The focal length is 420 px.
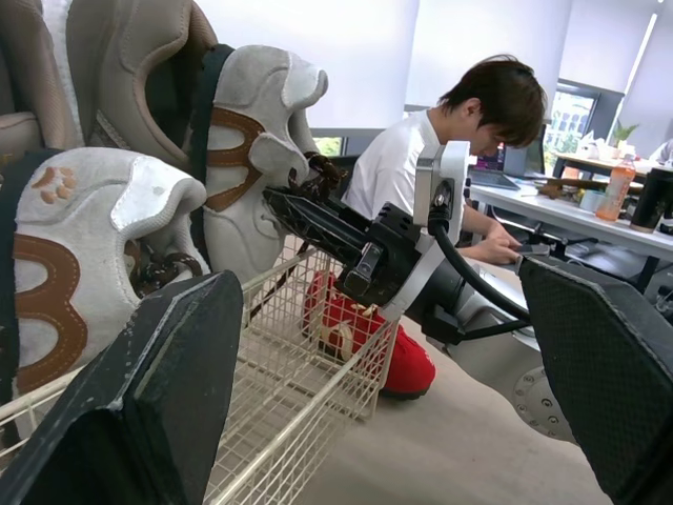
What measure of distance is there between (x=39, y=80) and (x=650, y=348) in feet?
0.76

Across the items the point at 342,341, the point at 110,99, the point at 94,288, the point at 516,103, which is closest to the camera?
the point at 94,288

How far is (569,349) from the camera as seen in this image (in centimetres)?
8.0

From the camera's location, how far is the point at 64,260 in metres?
0.15

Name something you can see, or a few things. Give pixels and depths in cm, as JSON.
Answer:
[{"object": "person", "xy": [394, 170], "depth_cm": 94.1}]

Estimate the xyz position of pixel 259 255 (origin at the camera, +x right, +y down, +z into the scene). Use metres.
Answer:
(-0.050, 0.002, 0.251)

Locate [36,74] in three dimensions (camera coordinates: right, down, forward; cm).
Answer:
(-13.4, -7.8, 17.8)

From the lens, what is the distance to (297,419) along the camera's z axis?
0.21 metres

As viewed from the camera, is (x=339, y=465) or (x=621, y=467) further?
(x=339, y=465)

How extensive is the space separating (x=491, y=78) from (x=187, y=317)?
101.9 centimetres

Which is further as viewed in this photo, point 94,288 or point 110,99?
point 110,99

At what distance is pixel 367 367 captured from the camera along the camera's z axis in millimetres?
348

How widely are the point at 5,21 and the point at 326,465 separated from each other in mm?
300

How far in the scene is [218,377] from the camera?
3.16 inches

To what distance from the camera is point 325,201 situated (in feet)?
0.84

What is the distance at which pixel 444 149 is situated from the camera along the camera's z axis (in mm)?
233

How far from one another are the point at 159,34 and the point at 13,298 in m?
0.14

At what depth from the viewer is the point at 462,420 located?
35.1 cm
